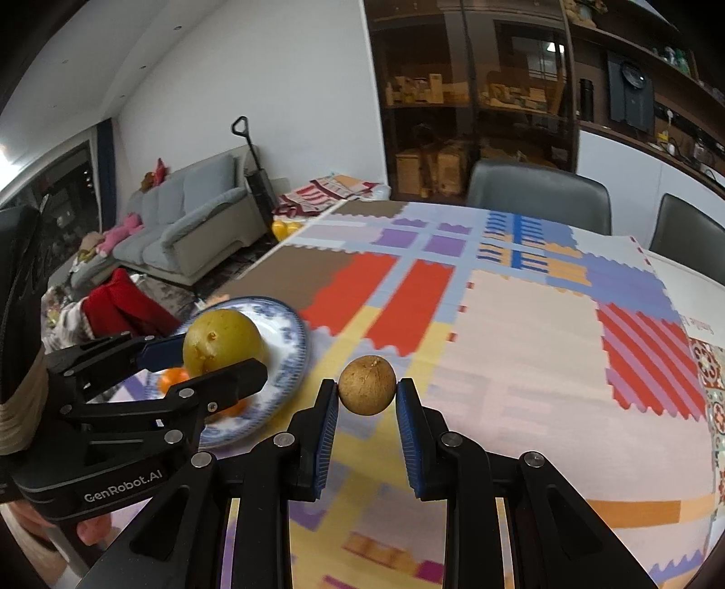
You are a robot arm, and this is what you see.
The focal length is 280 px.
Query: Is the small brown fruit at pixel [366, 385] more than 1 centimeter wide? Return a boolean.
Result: true
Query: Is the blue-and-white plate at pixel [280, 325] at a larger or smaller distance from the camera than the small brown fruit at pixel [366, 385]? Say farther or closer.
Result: farther
